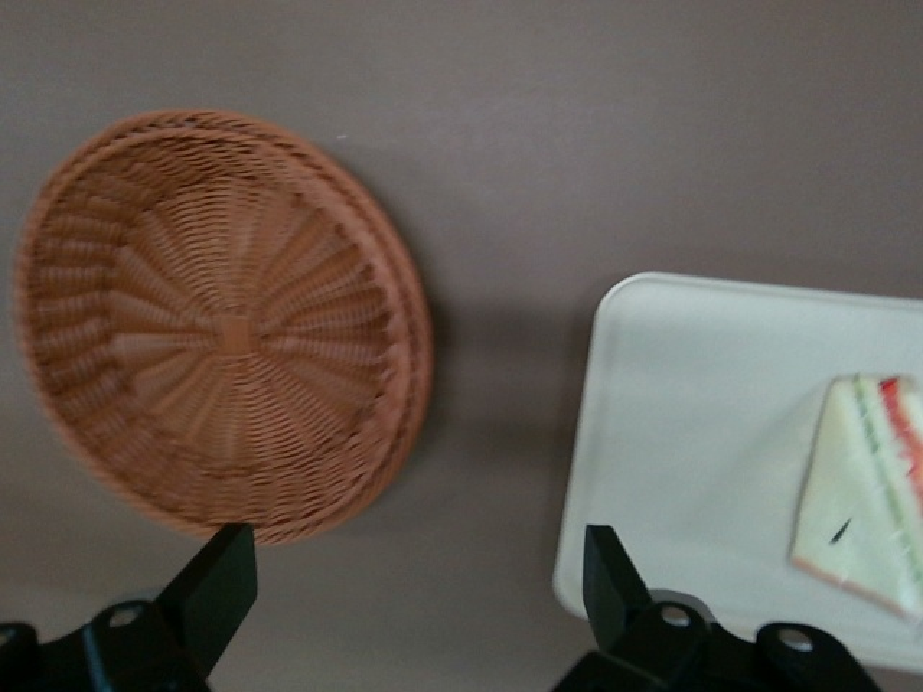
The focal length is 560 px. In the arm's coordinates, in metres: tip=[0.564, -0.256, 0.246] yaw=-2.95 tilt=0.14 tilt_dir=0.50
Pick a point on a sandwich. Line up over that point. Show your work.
Sandwich: pixel (866, 483)
Where the gripper would land: (491, 356)
Gap right in the image: about 0.263 m
Gap up in the image: about -0.088 m
Image right, in the arm's axes = (cos(yaw), sin(yaw)) = (cos(-2.95), sin(-2.95)) = (-0.982, -0.190)
Image up, in the arm's axes = (-sin(yaw), cos(yaw)) = (0.190, -0.982)
Move = gap right * image right + gap up * image up = 0.263 * (-0.982, -0.190) + (-0.088) * (0.190, -0.982) = (-0.275, 0.036) m
Goal = tip + move = (0.564, -0.256) + (-0.275, 0.036) = (0.289, -0.220) m
Distance to move = sqrt((-0.275)^2 + 0.036^2) = 0.277 m
Lined up to begin with (within 0.02 m)? 0.277 >= 0.02, so no
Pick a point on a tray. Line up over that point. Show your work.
Tray: pixel (679, 431)
Where the gripper would land: (491, 356)
Gap right in the image: about 0.134 m
Gap up in the image: about -0.054 m
Image right, in the arm's axes = (cos(yaw), sin(yaw)) = (cos(-2.95), sin(-2.95)) = (-0.982, -0.190)
Image up, in the arm's axes = (-sin(yaw), cos(yaw)) = (0.190, -0.982)
Move = gap right * image right + gap up * image up = 0.134 * (-0.982, -0.190) + (-0.054) * (0.190, -0.982) = (-0.142, 0.028) m
Goal = tip + move = (0.564, -0.256) + (-0.142, 0.028) = (0.422, -0.228) m
Distance to move = sqrt((-0.142)^2 + 0.028^2) = 0.145 m
Lined up to begin with (within 0.02 m)? 0.145 >= 0.02, so no
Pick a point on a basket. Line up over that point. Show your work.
Basket: pixel (217, 323)
Where the gripper would land: (491, 356)
Gap right in the image: about -0.199 m
Gap up in the image: about 0.024 m
Image right, in the arm's axes = (cos(yaw), sin(yaw)) = (cos(-2.95), sin(-2.95)) = (-0.982, -0.190)
Image up, in the arm's axes = (-sin(yaw), cos(yaw)) = (0.190, -0.982)
Move = gap right * image right + gap up * image up = -0.199 * (-0.982, -0.190) + 0.024 * (0.190, -0.982) = (0.200, 0.014) m
Goal = tip + move = (0.564, -0.256) + (0.200, 0.014) = (0.764, -0.242) m
Distance to move = sqrt(0.200^2 + 0.014^2) = 0.200 m
Lined up to begin with (within 0.02 m)? 0.200 >= 0.02, so no
